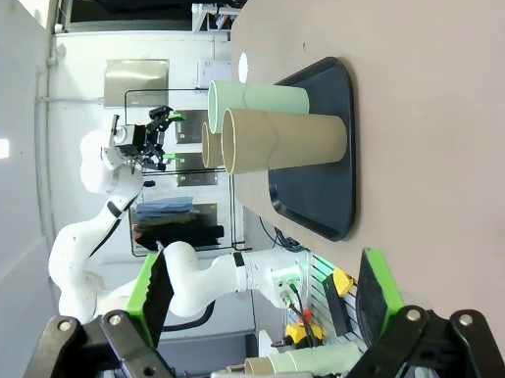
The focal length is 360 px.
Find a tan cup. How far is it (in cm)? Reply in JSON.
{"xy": [262, 140], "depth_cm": 42.6}
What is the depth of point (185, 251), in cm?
92.9
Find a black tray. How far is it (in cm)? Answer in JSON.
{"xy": [315, 195], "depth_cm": 56.5}
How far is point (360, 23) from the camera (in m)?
0.421
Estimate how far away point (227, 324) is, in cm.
465.4
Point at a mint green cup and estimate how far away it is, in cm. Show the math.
Pixel: (281, 99)
Endpoints: (208, 107), (308, 107)
Size in the image = 308 - 208 = 100 px
True size ≈ 16.8 cm
Distance from the camera = focal length * true size / size in the image = 360 * 16.8 / 100 = 60.5 cm
